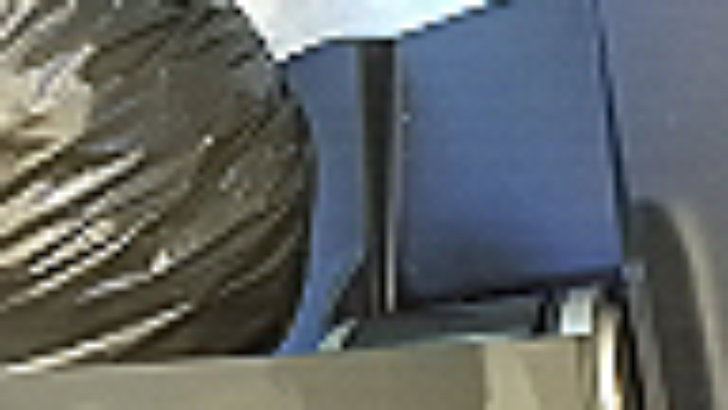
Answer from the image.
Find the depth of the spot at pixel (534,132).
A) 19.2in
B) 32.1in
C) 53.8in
A) 19.2in
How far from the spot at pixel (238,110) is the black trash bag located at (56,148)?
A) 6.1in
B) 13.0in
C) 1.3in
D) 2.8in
D) 2.8in
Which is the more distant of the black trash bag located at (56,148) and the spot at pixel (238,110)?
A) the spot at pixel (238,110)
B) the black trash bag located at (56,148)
A) the spot at pixel (238,110)
